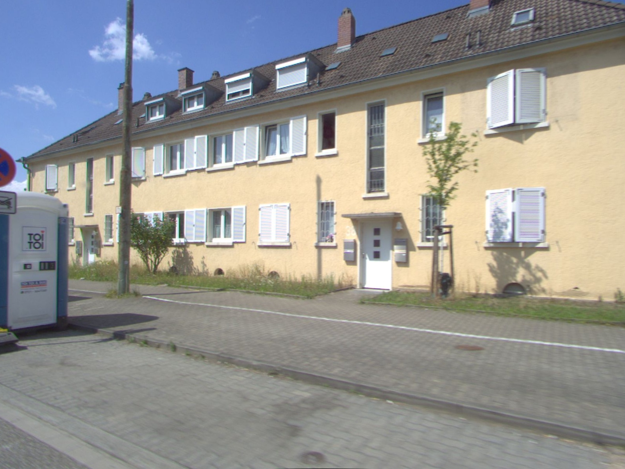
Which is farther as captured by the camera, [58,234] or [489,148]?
[489,148]

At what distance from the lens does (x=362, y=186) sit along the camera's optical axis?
12142 millimetres

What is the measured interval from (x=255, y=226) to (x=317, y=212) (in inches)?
107

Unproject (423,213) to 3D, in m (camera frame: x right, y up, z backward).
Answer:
(3.25, 0.59, -11.17)

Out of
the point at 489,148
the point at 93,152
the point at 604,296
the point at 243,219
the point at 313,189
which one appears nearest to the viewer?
the point at 604,296

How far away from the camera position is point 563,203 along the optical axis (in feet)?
30.5

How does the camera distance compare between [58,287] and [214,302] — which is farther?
[214,302]

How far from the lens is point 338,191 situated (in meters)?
12.6

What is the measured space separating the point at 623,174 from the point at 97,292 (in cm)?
1377

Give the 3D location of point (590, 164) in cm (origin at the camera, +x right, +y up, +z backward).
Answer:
(663, 161, -906)

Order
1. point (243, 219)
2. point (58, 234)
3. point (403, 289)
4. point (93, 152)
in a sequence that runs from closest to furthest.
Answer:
point (58, 234) → point (403, 289) → point (243, 219) → point (93, 152)

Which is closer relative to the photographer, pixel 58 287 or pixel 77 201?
pixel 58 287

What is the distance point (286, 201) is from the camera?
13672mm

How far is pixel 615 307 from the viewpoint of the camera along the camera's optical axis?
806cm

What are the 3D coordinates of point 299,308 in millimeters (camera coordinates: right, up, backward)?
(-287, -1579, -8534)

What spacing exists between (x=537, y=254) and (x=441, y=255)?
237 cm

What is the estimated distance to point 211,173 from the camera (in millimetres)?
15689

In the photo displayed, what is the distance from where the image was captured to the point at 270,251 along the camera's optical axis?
14.0m

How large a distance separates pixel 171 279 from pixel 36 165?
1625cm

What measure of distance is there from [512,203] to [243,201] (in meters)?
9.24

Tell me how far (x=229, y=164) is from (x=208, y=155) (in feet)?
3.50

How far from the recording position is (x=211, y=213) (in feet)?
51.7

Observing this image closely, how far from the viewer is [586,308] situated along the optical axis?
27.0ft
